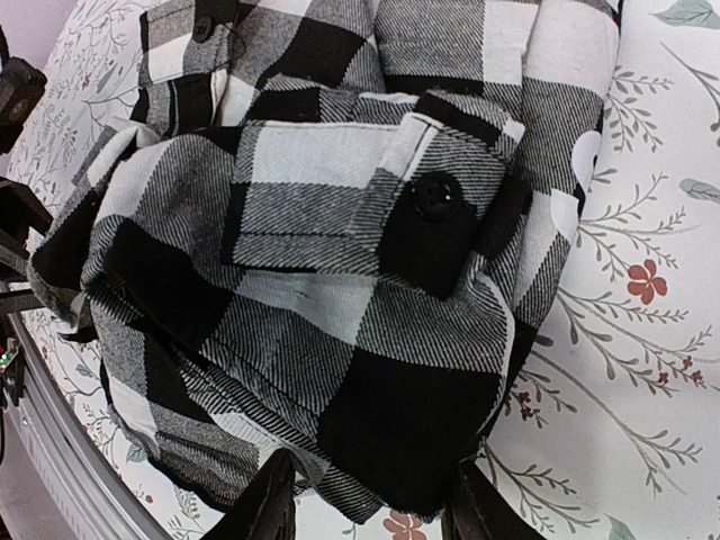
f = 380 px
<question>Looking down the gripper's axis, how far ahead of the tips is the cloth at column 311, row 255, in centimetres? Digits only.</question>
<answer>2.4</answer>
<question>Are the gripper and the cloth at column 311, row 255 aligned to within 2 cm?</question>
<answer>no</answer>
